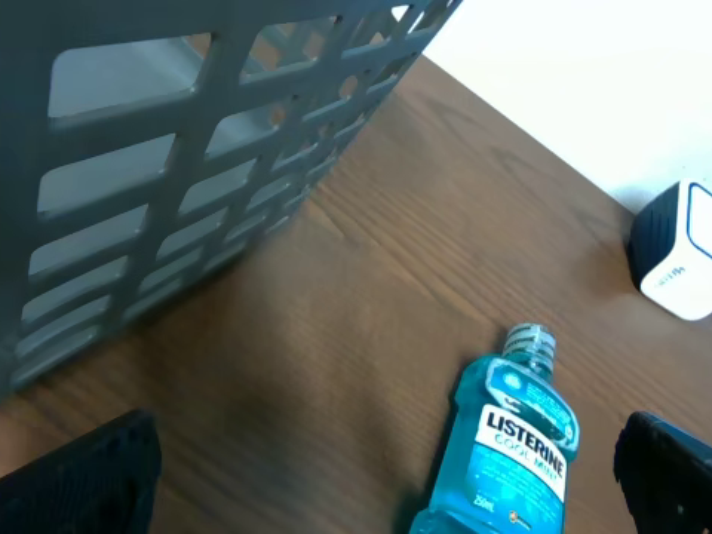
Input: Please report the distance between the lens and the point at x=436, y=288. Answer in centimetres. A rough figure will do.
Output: around 33 cm
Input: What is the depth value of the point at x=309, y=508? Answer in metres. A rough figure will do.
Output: around 0.21 m
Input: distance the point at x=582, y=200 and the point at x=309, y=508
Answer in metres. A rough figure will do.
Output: around 0.46 m
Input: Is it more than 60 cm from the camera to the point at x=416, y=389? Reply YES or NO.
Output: NO
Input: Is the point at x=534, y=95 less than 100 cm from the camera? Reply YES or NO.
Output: YES
